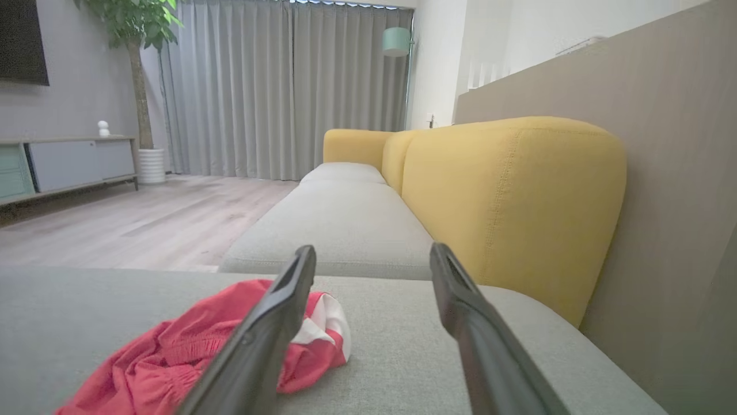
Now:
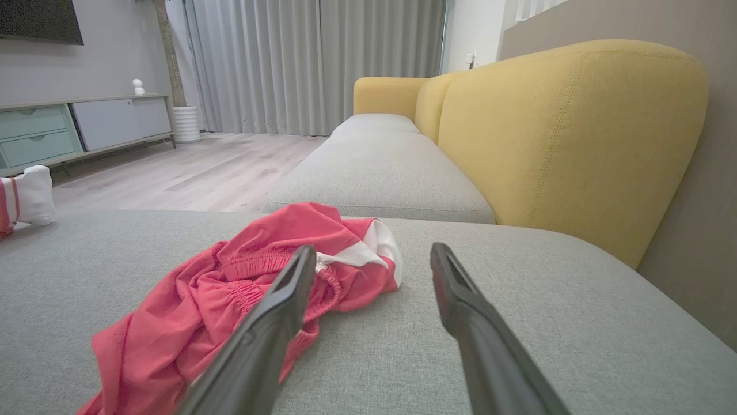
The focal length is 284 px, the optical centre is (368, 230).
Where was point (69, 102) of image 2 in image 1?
[25, 142]
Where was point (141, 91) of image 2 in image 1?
[106, 133]
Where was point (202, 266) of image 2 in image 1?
[142, 350]
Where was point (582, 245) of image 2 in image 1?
[527, 303]
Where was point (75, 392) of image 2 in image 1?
out of view
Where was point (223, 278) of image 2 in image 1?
[163, 362]
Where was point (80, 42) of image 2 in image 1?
[46, 83]
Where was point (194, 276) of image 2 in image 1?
[133, 362]
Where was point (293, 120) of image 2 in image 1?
[263, 164]
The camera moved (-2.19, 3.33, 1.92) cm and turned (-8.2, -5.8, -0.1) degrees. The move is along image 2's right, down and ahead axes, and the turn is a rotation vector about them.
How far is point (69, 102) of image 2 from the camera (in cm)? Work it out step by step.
Match in image 1: (25, 142)
Lens distortion: too large to triangulate
Estimated depth ≈ 172.1 cm
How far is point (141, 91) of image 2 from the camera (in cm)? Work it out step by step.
Match in image 1: (106, 133)
Lens distortion: too large to triangulate
Estimated depth ≈ 253.7 cm
